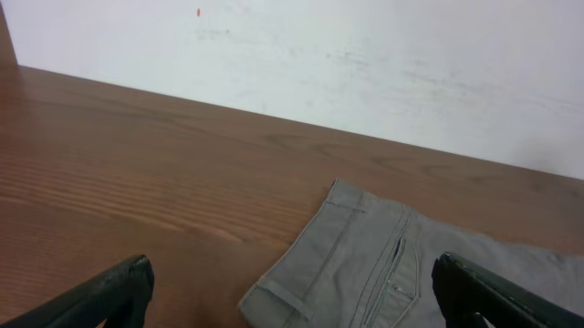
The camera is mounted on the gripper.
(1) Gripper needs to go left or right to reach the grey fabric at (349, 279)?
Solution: Right, as far as I can tell.
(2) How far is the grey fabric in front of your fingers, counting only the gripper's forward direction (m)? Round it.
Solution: It's 0.15 meters.
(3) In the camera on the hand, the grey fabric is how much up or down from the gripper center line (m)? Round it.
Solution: 0.17 meters down in the tool frame.
